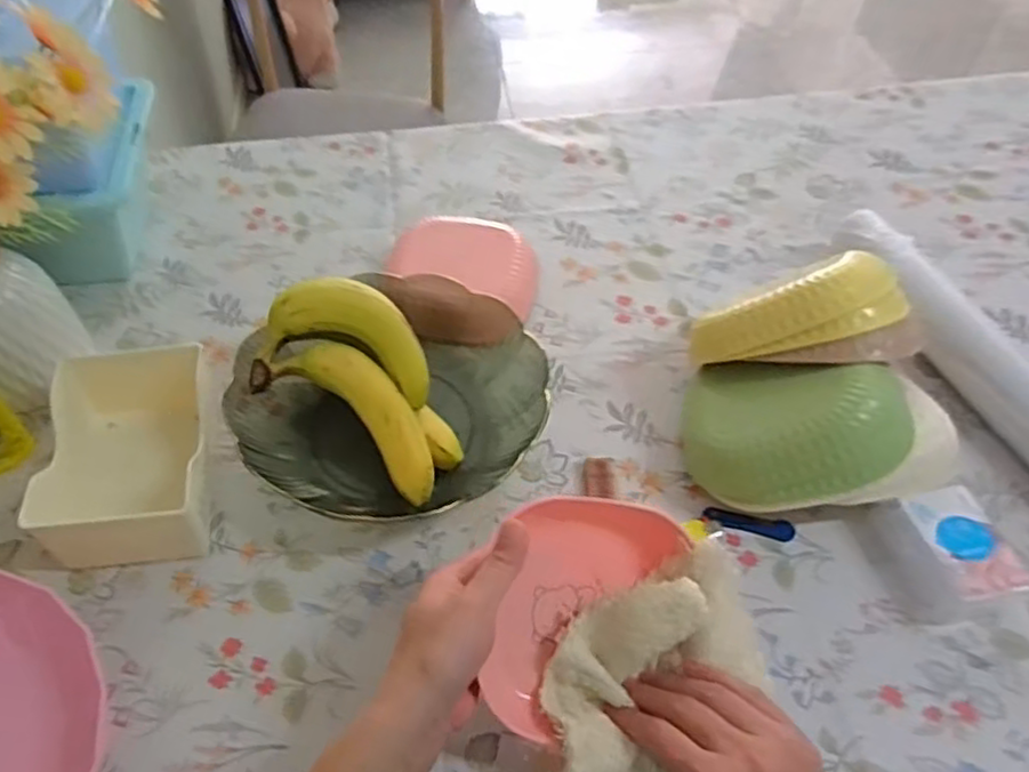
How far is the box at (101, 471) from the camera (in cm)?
57.5
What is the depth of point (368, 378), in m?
0.54
